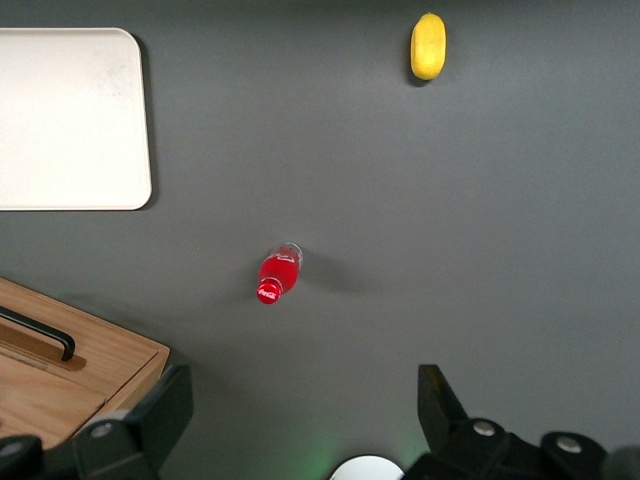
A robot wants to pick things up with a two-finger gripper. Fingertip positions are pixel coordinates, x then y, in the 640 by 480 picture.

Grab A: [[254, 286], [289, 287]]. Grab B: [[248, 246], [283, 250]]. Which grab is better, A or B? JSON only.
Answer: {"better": "A", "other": "misses"}

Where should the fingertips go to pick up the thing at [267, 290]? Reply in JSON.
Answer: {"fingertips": [[252, 278], [289, 294]]}

